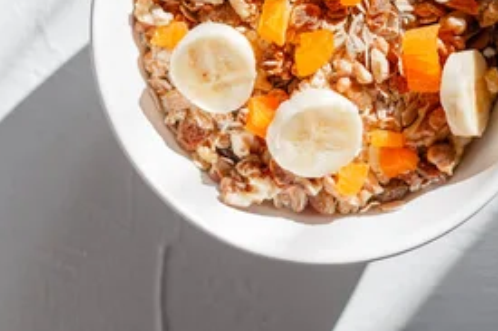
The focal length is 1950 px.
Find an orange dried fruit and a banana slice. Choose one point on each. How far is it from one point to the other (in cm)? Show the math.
Orange dried fruit: pixel (421, 58), depth ≈ 61.3 cm
Banana slice: pixel (316, 132), depth ≈ 60.2 cm
Offset in the image plane ≈ 3.9 cm
Depth offset = 61.3 - 60.2 = 1.1 cm
Total distance = √(offset in the image plane² + depth offset²) = √(3.9² + 1.1²) = 4.1 cm
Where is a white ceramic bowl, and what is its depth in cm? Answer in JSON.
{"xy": [272, 221], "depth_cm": 61.9}
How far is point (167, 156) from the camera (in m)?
0.617
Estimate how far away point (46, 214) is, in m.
0.673
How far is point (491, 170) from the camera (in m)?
0.609
